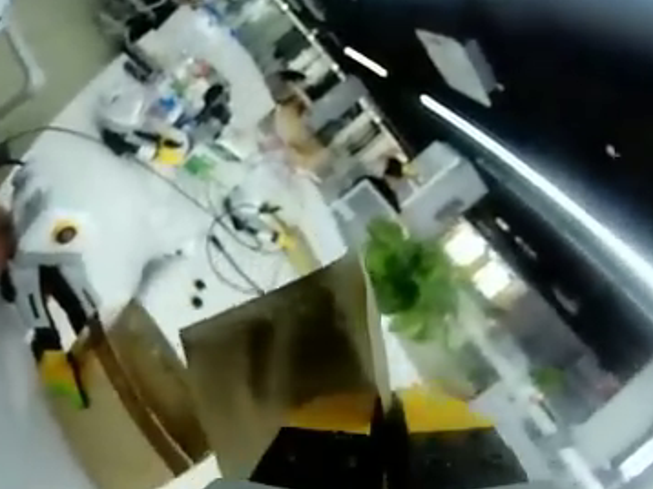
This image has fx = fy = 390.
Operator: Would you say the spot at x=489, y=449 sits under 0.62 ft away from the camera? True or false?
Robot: True
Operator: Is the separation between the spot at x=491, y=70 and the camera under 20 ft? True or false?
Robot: True
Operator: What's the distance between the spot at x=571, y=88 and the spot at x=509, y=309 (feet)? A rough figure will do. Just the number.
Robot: 12
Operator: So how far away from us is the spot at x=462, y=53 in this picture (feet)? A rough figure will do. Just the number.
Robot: 11
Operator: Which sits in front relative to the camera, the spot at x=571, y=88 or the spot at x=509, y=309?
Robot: spot at x=571, y=88
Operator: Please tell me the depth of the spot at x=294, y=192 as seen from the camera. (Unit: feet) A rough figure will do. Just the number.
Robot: 5
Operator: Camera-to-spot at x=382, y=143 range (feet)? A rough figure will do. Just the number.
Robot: 20
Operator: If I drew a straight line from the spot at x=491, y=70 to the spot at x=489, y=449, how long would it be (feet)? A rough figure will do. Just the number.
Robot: 14
